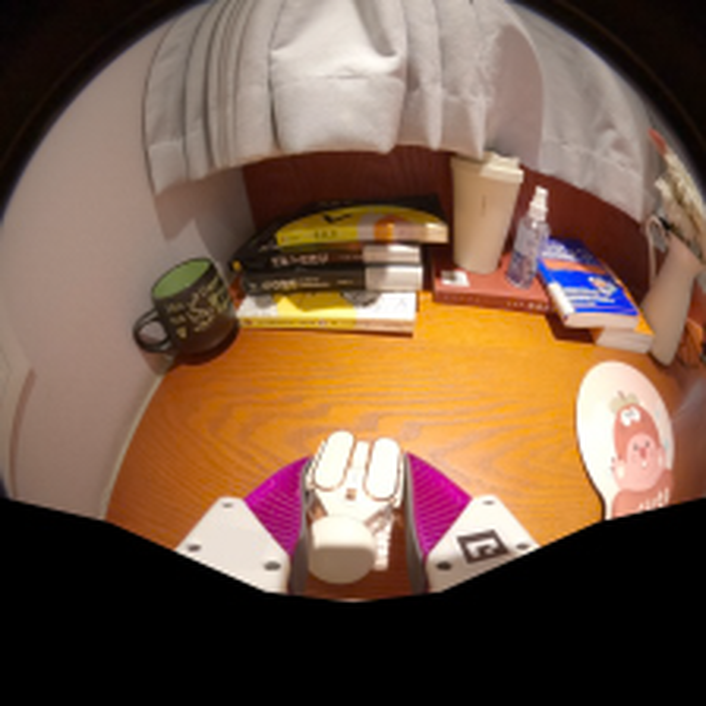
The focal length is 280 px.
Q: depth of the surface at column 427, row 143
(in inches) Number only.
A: 7.1
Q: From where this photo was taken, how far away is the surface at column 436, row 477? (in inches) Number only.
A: 4.6
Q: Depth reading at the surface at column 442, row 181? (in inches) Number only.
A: 13.7
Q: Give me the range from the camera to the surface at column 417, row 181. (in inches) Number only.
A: 14.1
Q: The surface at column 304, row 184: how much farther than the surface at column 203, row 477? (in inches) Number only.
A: 7.6
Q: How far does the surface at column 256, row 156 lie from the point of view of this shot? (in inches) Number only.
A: 7.0
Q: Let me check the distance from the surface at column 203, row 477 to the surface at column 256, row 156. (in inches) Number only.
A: 11.1
